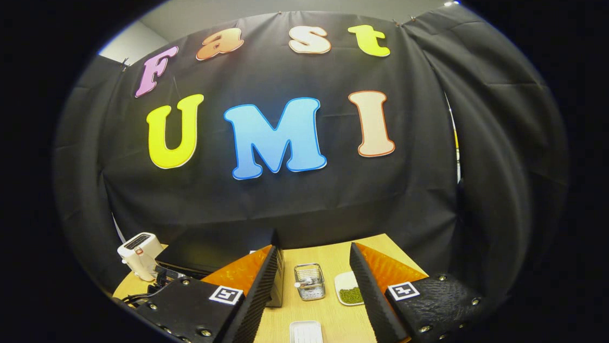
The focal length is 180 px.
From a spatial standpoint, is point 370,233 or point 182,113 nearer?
point 182,113

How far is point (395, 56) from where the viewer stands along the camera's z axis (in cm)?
58.1

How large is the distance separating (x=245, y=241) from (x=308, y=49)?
0.845 meters

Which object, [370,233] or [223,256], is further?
[370,233]

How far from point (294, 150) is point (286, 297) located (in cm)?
55.3

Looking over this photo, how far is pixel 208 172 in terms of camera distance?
58.6 centimetres

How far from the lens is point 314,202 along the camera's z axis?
639 millimetres

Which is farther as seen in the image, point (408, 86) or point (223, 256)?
point (408, 86)

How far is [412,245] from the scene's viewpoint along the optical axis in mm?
608

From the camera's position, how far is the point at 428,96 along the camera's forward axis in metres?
0.566

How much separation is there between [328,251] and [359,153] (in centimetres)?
44.3

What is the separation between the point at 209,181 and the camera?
1.937 feet

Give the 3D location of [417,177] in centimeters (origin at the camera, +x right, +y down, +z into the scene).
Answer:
(49.3, 2.6, 63.8)

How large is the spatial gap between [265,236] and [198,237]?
9.05 inches

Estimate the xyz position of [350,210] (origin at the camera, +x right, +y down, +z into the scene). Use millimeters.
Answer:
(179, 173, 651)

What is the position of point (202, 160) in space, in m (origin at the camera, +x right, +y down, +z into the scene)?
(-0.388, -0.047, 0.577)

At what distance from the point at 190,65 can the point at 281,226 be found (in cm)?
89.4

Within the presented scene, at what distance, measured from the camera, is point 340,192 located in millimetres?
641

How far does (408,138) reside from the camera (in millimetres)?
630

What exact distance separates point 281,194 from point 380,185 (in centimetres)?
39.2

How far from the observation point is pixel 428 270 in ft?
1.664
